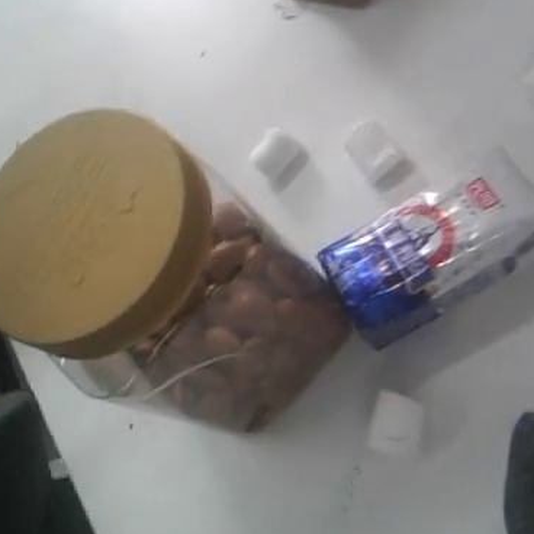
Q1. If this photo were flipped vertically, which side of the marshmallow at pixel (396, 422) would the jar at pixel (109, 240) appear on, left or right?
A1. left

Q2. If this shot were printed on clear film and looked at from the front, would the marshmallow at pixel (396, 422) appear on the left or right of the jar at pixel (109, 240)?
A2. right

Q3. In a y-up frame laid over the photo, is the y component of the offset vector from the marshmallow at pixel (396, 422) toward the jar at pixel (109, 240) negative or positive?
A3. positive

